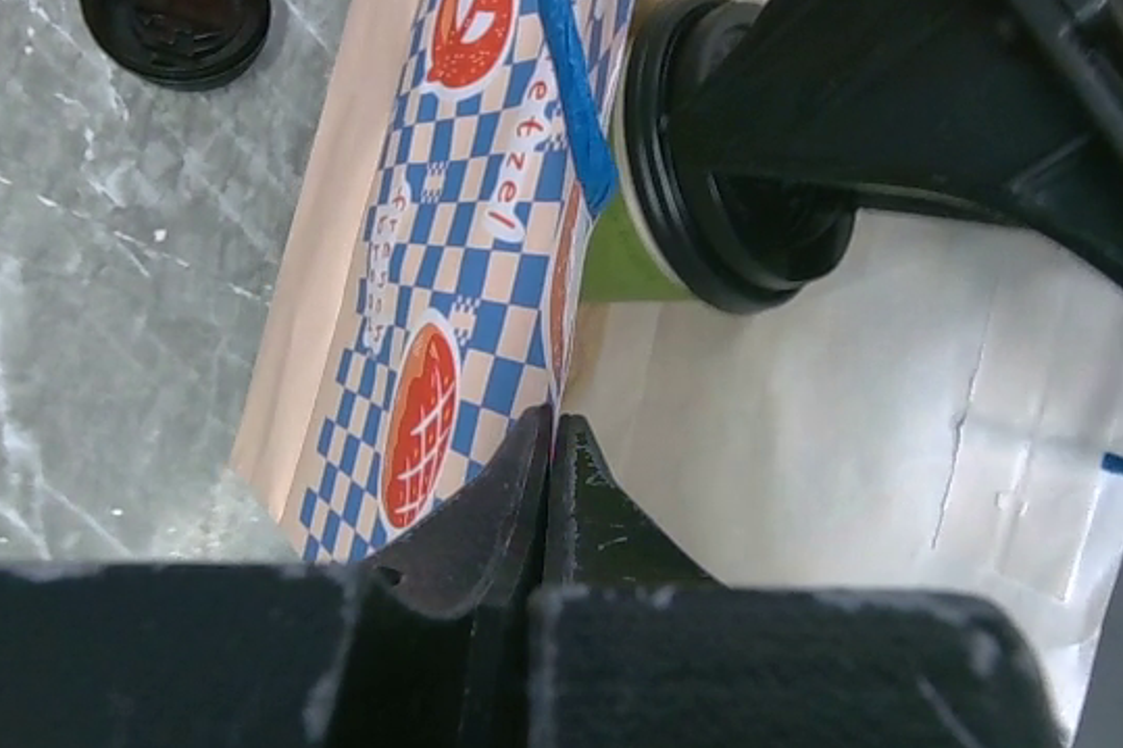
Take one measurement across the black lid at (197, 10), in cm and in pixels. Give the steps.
Real size ~ 9.3 cm
Endpoints: (82, 10), (269, 10)
Apparent size = 269 - 82 = 187 px
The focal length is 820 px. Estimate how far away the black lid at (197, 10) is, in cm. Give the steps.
Depth = focal length * real size / apparent size = 820 * 9.3 / 187 = 40.8 cm
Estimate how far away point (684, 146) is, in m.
0.194
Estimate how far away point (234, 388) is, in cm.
42.2
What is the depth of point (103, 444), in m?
0.403
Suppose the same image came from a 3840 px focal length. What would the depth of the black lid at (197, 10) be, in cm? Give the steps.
Depth = focal length * real size / apparent size = 3840 * 9.3 / 187 = 191.0 cm
